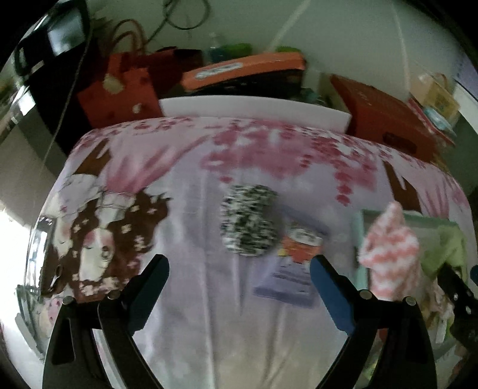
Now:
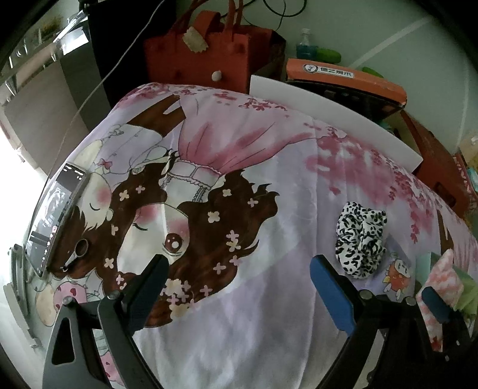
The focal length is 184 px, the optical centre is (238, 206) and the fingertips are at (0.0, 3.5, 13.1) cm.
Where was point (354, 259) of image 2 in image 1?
[234, 238]
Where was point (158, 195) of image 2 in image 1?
[95, 223]
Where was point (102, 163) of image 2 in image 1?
[62, 209]
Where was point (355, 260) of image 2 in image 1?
[235, 239]
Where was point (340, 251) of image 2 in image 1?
[223, 234]
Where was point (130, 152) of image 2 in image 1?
[76, 195]
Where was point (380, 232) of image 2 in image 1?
[254, 207]
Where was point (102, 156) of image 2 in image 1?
[60, 204]
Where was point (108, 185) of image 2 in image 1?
[67, 223]
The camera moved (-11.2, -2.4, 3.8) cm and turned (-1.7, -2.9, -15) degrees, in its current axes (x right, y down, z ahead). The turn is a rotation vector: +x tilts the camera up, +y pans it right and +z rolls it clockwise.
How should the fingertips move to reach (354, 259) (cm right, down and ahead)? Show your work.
In image 1: (234, 238)
Lens distortion: too large to triangulate
Estimated depth ≈ 14.4 cm
Right of the camera ≈ 11.1 cm
Down from the camera ≈ 5.0 cm
Offset = (right, down, depth) - fingertips = (11.1, 5.0, 14.4) - (0.0, 3.5, 13.1) = (11.1, 1.5, 1.3) cm
Would the fingertips close on that exact spot? no
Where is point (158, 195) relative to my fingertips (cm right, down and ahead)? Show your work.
In image 1: (95, 223)
Lens distortion: too large to triangulate
Estimated depth ≈ 18.2 cm
Right of the camera ≈ -8.4 cm
Down from the camera ≈ -1.1 cm
Offset = (right, down, depth) - fingertips = (-8.4, -1.1, 18.2) - (0.0, 3.5, 13.1) = (-8.4, -4.6, 5.1) cm
Would the fingertips close on that exact spot? no
